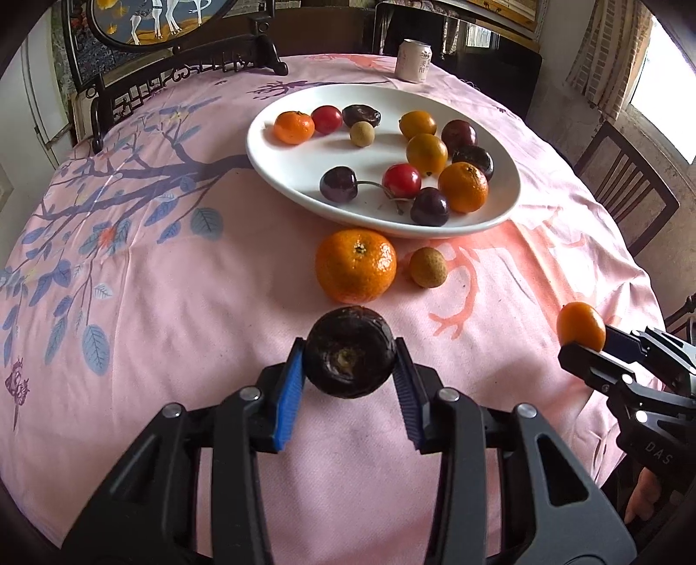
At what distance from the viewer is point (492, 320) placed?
160 millimetres

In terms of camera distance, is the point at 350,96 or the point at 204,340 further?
the point at 350,96

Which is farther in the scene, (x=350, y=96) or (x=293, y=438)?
(x=350, y=96)

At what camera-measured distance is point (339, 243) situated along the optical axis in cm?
14.2

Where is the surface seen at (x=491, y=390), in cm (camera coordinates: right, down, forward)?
(8.7, 6.9, 13.4)

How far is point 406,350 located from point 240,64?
1.960ft

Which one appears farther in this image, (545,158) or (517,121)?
(517,121)

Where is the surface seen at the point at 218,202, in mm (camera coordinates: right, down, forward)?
(-106, -60, 194)

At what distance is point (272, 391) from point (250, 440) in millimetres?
22

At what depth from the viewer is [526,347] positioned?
150mm

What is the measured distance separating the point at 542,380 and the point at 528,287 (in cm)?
7.4

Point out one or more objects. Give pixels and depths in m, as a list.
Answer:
- drink can [413,60]: 0.375 m
- mandarin [356,265]: 0.136 m
- dark wrinkled date [349,352]: 0.108 m
- white oval plate [283,170]: 0.202 m
- longan [429,266]: 0.155 m

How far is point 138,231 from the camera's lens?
173mm

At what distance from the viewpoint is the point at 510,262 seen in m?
0.187

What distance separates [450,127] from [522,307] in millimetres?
187

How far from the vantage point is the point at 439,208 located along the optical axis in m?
0.167

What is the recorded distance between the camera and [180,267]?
0.160 meters

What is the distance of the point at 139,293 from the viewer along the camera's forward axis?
0.475ft
